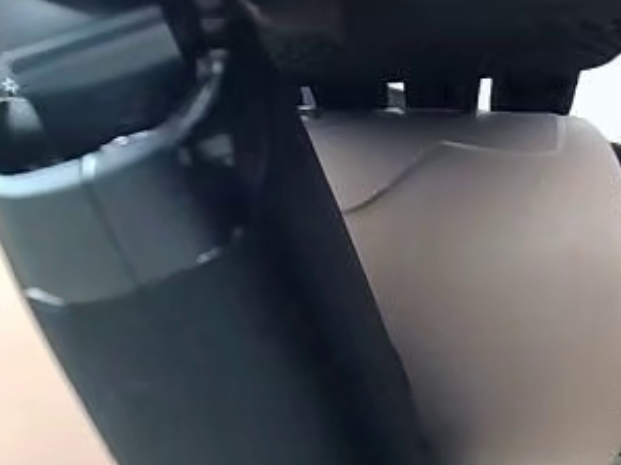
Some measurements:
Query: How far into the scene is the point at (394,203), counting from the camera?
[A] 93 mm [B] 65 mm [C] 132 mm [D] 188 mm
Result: A
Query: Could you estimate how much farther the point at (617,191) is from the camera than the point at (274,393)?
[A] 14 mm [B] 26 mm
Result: B
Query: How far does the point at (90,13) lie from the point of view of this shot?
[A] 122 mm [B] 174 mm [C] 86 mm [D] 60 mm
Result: D
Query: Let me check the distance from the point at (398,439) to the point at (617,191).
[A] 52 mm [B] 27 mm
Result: A
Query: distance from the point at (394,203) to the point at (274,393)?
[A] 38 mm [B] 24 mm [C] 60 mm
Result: A
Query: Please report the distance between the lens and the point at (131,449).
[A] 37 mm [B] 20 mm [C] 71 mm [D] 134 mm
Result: C
